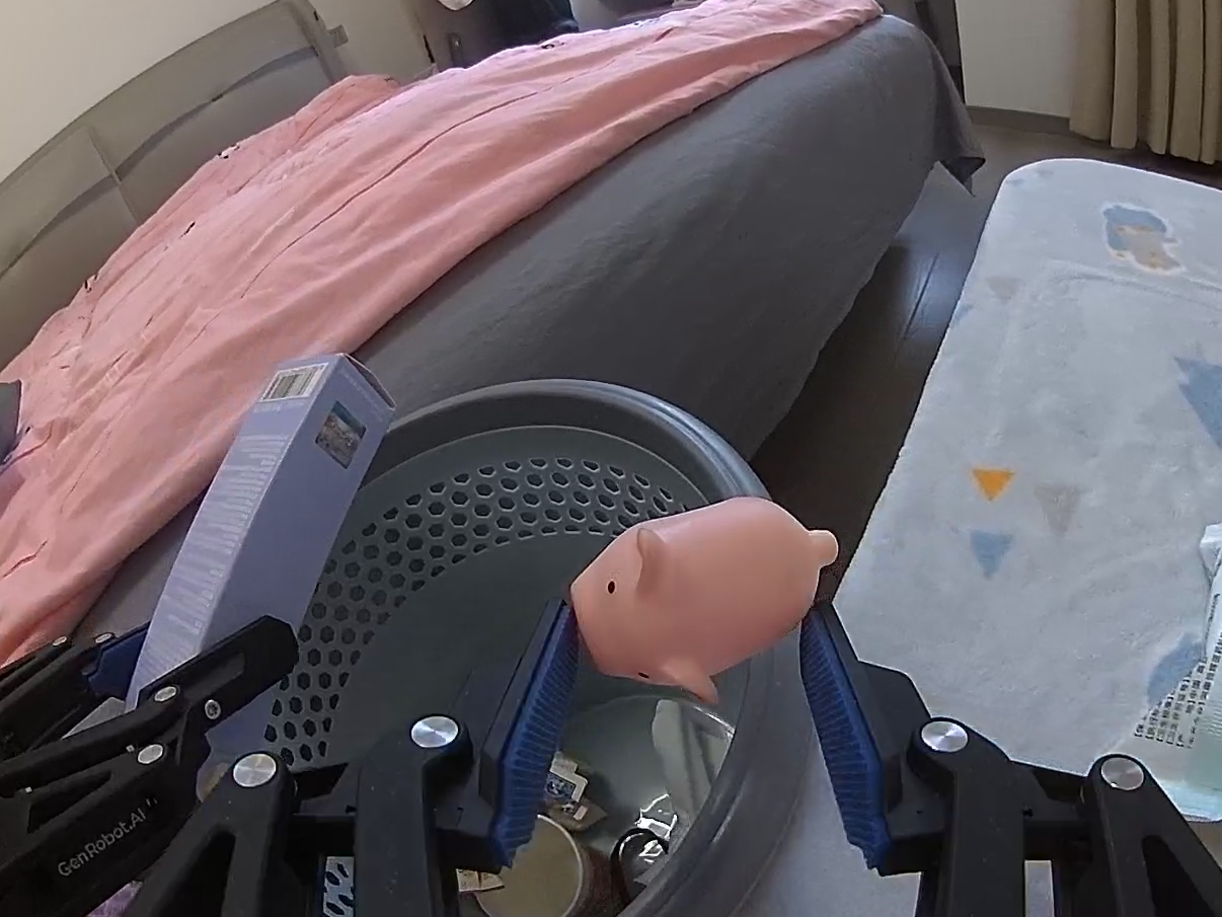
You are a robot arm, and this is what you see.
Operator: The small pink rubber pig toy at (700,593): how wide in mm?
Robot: 32 millimeters
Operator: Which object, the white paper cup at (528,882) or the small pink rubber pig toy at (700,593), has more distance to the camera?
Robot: the white paper cup
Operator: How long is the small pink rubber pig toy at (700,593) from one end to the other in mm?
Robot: 46 millimeters
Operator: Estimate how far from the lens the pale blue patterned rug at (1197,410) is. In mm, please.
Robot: 194 millimeters
